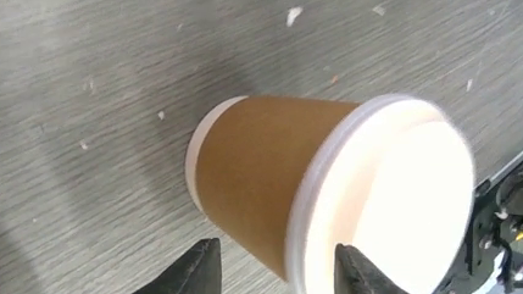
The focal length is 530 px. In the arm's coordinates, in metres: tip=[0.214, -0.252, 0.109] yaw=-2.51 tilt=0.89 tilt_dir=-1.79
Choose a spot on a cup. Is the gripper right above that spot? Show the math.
Cup: pixel (317, 173)
Spot straight below the gripper: (119, 174)
Error right in the image ≈ 0.023 m
Error up in the image ≈ 0.016 m
Image right, in the arm's axes = (cos(yaw), sin(yaw)) = (cos(-2.51), sin(-2.51)) = (-0.807, -0.590)
Image up, in the arm's axes = (-sin(yaw), cos(yaw)) = (0.590, -0.807)
Move = error right · image right + error up · image up = 0.023 · (-0.807, -0.590) + 0.016 · (0.590, -0.807) = (-0.009, -0.026) m
Target = tip + move = (0.214, -0.252) + (-0.009, -0.026) = (0.205, -0.278) m
Length of the move = √((-0.009)² + (-0.026)²) = 0.028 m
Lined up (within 0.02 m)? 0.028 ≥ 0.02, so no
